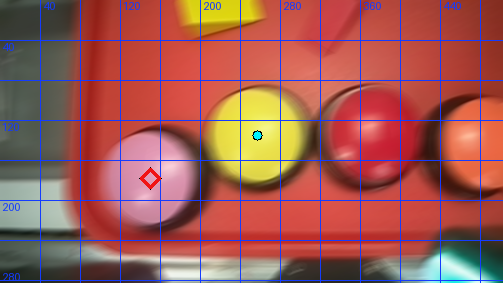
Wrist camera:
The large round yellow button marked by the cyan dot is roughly 79 mm across.
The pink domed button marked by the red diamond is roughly 79 mm across.
